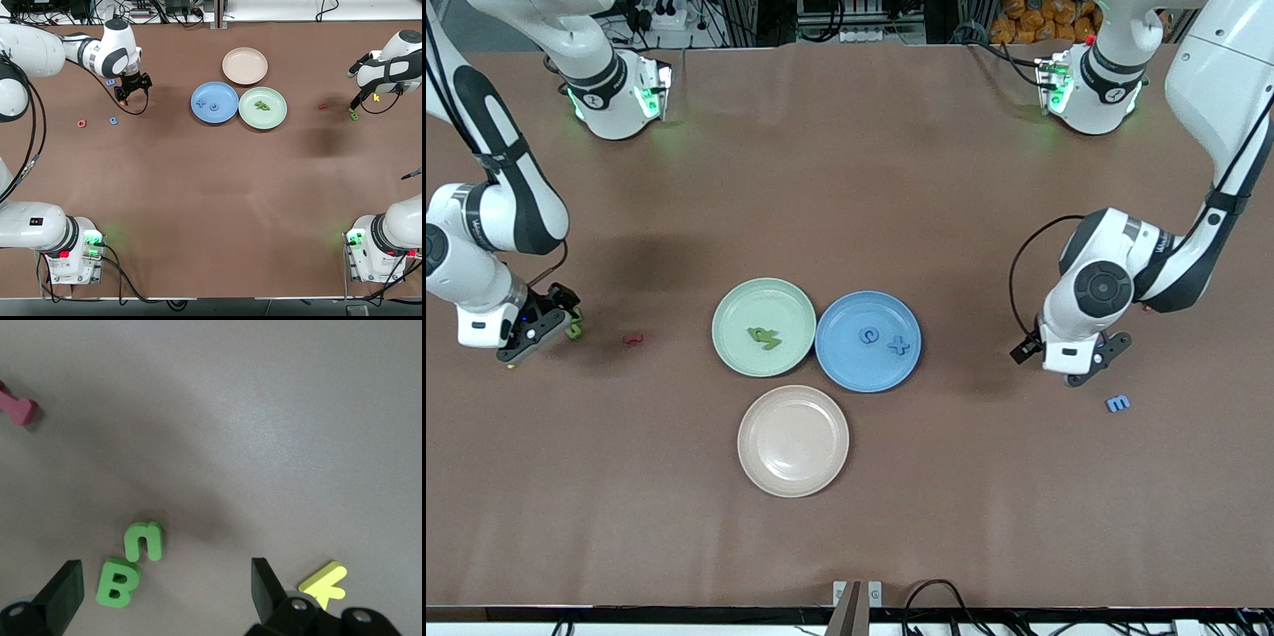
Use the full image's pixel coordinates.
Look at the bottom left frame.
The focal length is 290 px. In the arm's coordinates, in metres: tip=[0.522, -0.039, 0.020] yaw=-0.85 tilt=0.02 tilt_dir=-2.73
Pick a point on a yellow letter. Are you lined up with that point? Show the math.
Yellow letter: at (325, 584)
Going straight down, the gripper lands at: (170, 544)
Gap right in the image ≈ 0.102 m
Gap up in the image ≈ -0.027 m
Image right, in the arm's axes = (cos(yaw), sin(yaw)) = (cos(-0.85), sin(-0.85)) = (0.660, -0.751)
Image up, in the arm's axes = (-sin(yaw), cos(yaw)) = (0.751, 0.660)
Move = gap right × image right + gap up × image up = 0.102 × (0.660, -0.751) + (-0.027) × (0.751, 0.660) = (0.047, -0.094) m
Target = tip + move = (0.522, -0.039) + (0.047, -0.094) = (0.569, -0.133) m
Length of the move = √(0.047² + (-0.094)²) = 0.105 m
Lined up (within 0.02 m)? 0.105 ≥ 0.02, so no
